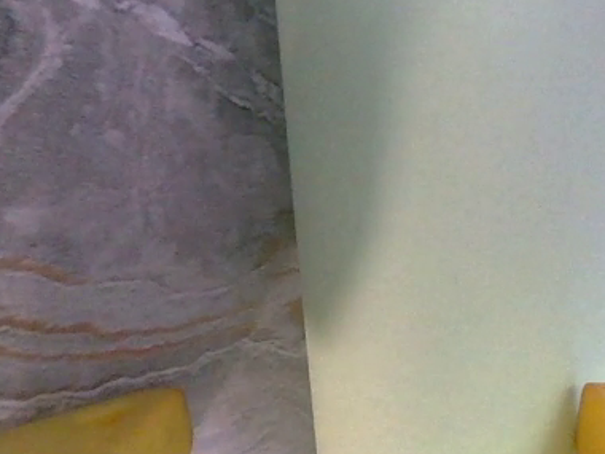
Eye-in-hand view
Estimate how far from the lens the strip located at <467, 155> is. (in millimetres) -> approx. 90 millimetres
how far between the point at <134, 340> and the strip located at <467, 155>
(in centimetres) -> approx. 5.5 centimetres
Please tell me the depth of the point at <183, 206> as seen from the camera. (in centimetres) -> approx. 9.4 centimetres
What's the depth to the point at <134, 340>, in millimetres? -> approx. 94 millimetres
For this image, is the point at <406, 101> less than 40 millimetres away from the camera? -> no
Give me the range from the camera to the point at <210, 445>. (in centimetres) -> approx. 10.3 centimetres
